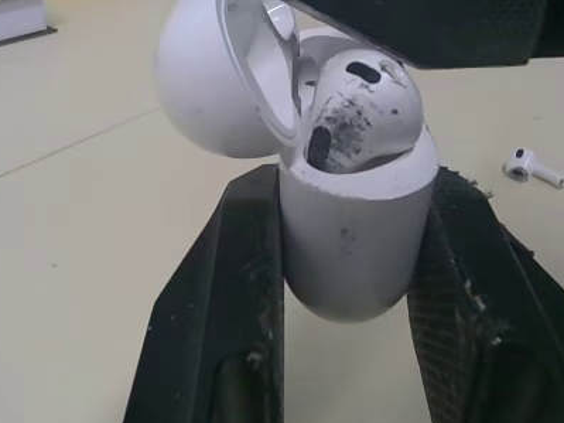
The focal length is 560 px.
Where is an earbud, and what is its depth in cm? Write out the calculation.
Pixel: (366, 118)
Endpoints: (310, 111), (421, 111)
Size in the image = 421 − 310 = 111 px
Real size ≈ 1.4 cm
Depth = focal length × real size ÷ size in the image = 560 × 1.4 ÷ 111 = 7.1 cm
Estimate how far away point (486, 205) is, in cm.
7.6
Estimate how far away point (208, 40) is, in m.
0.066
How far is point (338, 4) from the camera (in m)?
0.074
